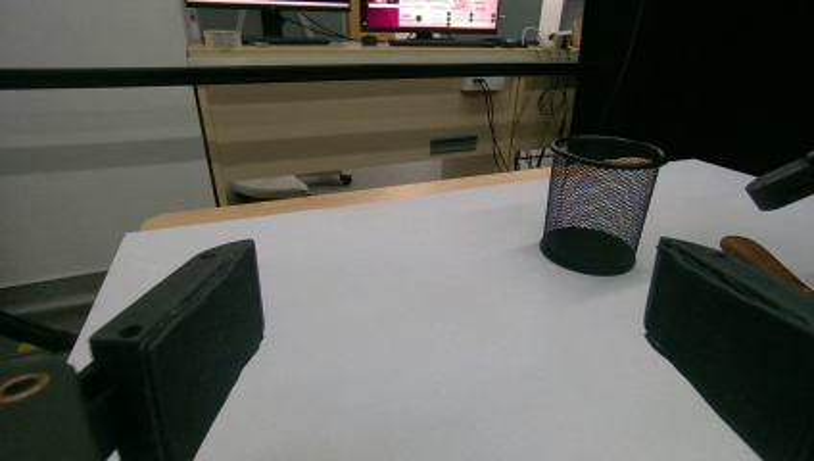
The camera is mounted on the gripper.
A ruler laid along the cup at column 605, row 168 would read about 12.3 cm.
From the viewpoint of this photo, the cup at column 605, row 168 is 30.8 cm away.
